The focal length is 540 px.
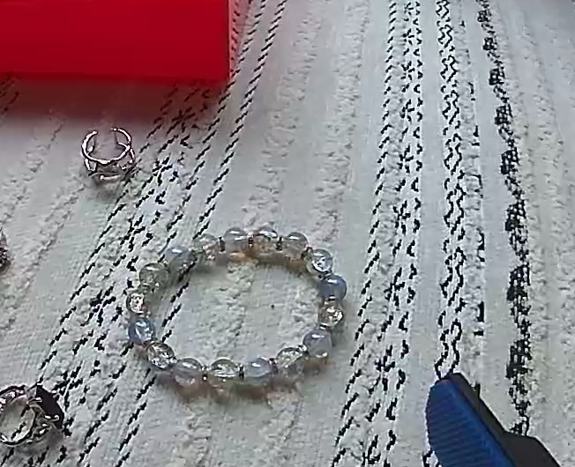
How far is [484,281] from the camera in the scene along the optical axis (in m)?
0.21

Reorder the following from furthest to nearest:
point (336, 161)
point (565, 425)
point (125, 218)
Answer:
1. point (336, 161)
2. point (125, 218)
3. point (565, 425)

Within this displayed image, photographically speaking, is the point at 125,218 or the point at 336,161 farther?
the point at 336,161

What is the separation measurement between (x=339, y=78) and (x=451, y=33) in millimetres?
92

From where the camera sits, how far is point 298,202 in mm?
222

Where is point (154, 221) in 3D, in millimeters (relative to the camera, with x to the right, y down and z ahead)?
(-53, -5, 211)

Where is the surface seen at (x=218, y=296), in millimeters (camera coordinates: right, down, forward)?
(-25, 23, 195)

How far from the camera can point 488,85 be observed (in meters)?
0.28

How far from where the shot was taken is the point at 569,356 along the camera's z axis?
7.48 inches

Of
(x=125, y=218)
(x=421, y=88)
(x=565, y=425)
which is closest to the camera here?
(x=565, y=425)

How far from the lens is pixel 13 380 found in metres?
0.17

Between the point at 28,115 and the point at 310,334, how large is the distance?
17.3cm

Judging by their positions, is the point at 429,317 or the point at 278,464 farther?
the point at 429,317

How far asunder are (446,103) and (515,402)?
0.501 ft

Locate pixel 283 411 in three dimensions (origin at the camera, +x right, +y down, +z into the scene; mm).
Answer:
(0, 58, 172)

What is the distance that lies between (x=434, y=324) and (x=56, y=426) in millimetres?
137

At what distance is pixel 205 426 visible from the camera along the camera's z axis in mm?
167

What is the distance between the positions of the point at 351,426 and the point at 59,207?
5.66 inches

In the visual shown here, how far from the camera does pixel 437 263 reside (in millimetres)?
210

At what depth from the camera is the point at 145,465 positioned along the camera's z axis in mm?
157

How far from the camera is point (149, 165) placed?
0.23 meters

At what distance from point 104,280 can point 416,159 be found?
145 millimetres
